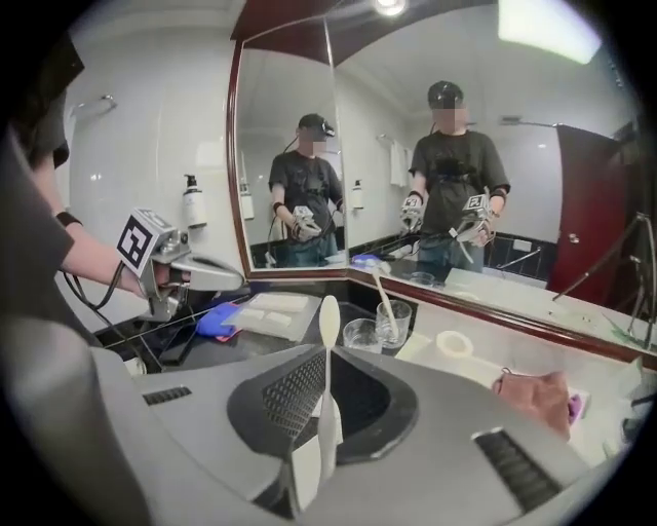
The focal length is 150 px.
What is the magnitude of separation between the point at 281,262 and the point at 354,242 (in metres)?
0.539

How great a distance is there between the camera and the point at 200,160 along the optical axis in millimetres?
362

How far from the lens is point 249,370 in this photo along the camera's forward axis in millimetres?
61

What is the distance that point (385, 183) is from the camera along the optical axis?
41.08 inches

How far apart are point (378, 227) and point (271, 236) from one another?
2.686 ft

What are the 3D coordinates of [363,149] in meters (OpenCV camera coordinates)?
(0.212, -0.735, 0.837)

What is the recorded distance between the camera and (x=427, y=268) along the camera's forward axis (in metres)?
0.764

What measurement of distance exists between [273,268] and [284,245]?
0.100 meters

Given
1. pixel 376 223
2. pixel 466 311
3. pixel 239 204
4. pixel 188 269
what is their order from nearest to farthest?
1. pixel 188 269
2. pixel 466 311
3. pixel 239 204
4. pixel 376 223

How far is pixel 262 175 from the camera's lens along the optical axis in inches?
18.14

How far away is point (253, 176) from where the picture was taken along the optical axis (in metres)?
0.456

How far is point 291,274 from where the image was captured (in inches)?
20.69

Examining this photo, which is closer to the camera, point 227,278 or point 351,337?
point 227,278

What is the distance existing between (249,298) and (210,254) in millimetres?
228

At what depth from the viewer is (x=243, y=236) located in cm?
50.5

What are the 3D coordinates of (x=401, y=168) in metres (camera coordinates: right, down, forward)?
(0.577, -0.780, 1.070)

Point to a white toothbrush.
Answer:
(329, 350)

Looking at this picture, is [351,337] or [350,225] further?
[350,225]
